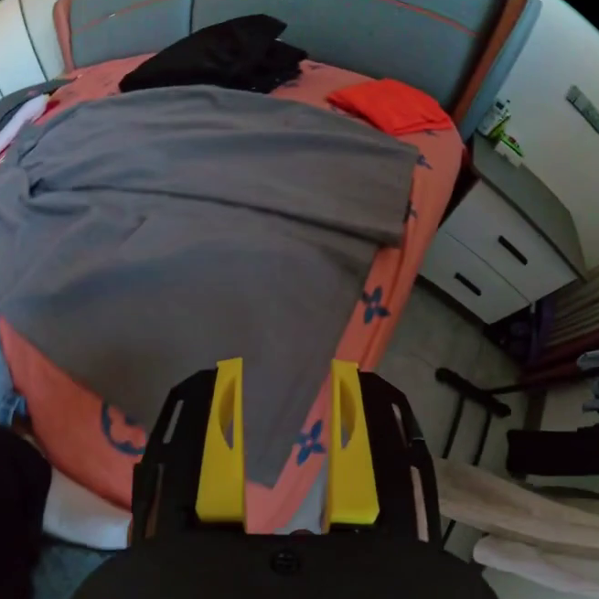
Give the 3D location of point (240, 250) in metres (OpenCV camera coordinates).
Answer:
(-0.066, -0.059, 0.297)

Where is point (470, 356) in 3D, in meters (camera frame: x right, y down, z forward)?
(0.793, 0.218, 1.034)

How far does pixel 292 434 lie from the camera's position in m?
0.23

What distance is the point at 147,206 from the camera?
0.33 metres

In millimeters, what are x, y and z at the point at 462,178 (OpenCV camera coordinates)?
(483, -385, 671)

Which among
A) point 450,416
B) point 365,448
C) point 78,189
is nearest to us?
point 365,448

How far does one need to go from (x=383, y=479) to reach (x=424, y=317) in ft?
3.75

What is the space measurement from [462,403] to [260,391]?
1.04 metres

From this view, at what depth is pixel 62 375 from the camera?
0.22m

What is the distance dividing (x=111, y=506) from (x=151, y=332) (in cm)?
19.5

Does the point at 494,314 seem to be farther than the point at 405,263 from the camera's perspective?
Yes

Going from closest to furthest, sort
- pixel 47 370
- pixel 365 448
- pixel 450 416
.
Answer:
1. pixel 365 448
2. pixel 47 370
3. pixel 450 416

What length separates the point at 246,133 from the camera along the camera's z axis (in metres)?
0.40

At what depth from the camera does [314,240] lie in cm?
31.3

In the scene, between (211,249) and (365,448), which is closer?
(365,448)

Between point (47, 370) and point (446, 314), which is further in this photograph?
point (446, 314)

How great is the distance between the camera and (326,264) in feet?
0.98

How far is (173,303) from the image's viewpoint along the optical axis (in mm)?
263

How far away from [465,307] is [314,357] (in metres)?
1.10

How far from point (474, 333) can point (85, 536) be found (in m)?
1.44

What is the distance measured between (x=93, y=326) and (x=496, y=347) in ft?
4.91

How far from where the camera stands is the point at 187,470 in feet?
0.19

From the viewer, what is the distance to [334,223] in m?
0.32
